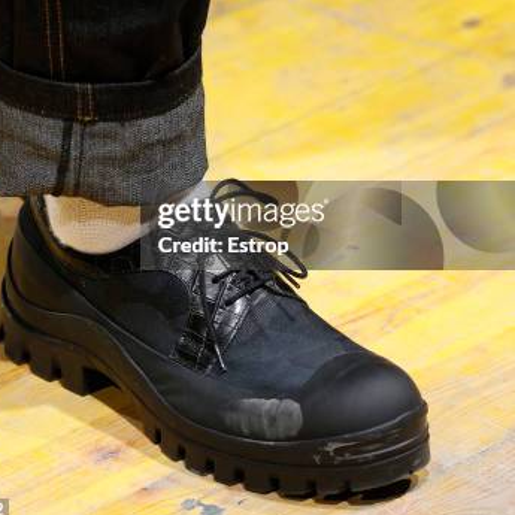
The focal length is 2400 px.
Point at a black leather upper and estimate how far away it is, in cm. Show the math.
Location: (250, 336)
Edge pixels: (14, 250), (405, 414)
Span in pixels = sqrt((405 - 14)^2 + (414 - 250)^2) = 424 px
Physical span: about 26.0 cm
Distance = focal length * physical span / span in pixels = 2400 * 26.0 / 424 = 147.2 cm
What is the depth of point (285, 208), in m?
1.72
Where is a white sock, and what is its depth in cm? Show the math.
Location: (103, 221)
Edge pixels: (51, 229), (205, 194)
Span in pixels = sqrt((205 - 51)^2 + (229 - 194)^2) = 158 px
Physical span: about 9.8 cm
Distance = focal length * physical span / span in pixels = 2400 * 9.8 / 158 = 148.9 cm
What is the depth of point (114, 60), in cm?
139.2
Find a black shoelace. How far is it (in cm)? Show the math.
Location: (247, 267)
Edge pixels: (226, 370), (257, 191)
Span in pixels = sqrt((257 - 226)^2 + (370 - 191)^2) = 182 px
Physical span: about 11.4 cm
Distance = focal length * physical span / span in pixels = 2400 * 11.4 / 182 = 150.3 cm
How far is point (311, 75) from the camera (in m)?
1.92
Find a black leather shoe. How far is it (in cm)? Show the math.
Location: (214, 361)
Edge pixels: (8, 266), (426, 457)
Span in pixels = sqrt((426 - 8)^2 + (457 - 266)^2) = 460 px
Physical span: about 28.2 cm
Distance = focal length * physical span / span in pixels = 2400 * 28.2 / 460 = 147.1 cm
